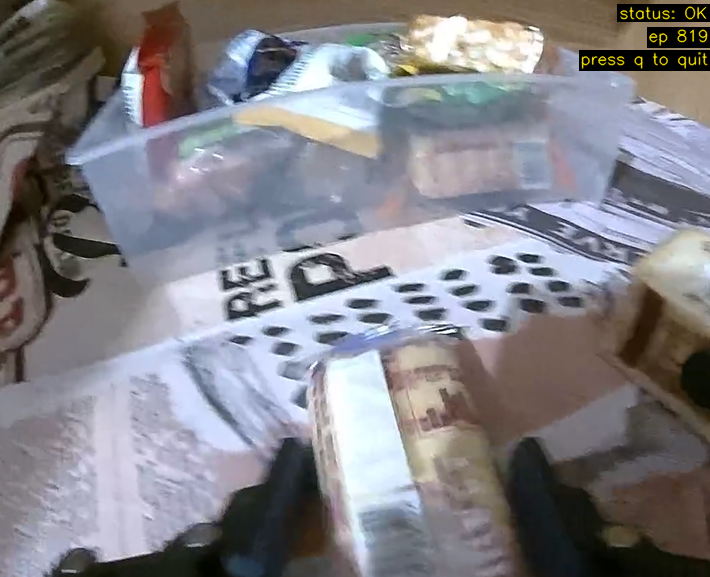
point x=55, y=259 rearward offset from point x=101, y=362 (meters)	0.058
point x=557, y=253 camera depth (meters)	0.189
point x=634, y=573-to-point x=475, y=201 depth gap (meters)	0.162
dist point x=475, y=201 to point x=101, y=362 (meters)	0.186
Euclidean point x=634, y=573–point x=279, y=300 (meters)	0.155
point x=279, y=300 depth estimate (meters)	0.181
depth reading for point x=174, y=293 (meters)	0.191
